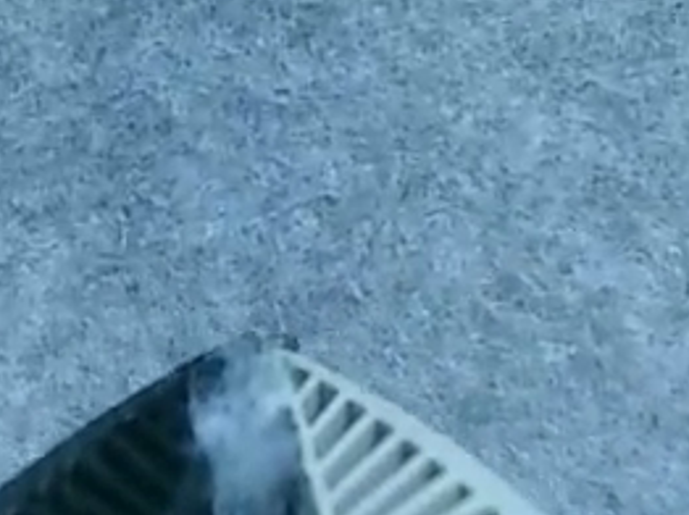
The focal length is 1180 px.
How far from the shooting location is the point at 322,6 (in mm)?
220

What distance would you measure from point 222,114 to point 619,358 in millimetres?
85

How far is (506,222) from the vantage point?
0.213m

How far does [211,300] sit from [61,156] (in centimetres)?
4.2

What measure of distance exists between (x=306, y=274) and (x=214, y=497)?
10.4 cm

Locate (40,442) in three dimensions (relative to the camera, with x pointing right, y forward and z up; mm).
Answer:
(-58, 229, -36)

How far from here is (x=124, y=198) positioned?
227mm

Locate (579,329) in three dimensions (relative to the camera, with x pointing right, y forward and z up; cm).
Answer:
(4.1, 21.0, -1.2)

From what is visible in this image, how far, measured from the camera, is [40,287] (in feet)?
0.755

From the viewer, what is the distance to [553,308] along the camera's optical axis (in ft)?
0.692

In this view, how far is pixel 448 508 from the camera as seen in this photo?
104 mm

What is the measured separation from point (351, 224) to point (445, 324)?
25 mm

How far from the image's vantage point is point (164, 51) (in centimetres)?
22.6

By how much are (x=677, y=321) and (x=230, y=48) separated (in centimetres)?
9.5

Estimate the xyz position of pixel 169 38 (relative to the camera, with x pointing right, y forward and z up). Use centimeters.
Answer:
(-3.4, 22.6, 4.2)

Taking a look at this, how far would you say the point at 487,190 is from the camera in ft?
0.700

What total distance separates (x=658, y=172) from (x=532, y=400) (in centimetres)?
4.5

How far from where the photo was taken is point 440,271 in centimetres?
21.5
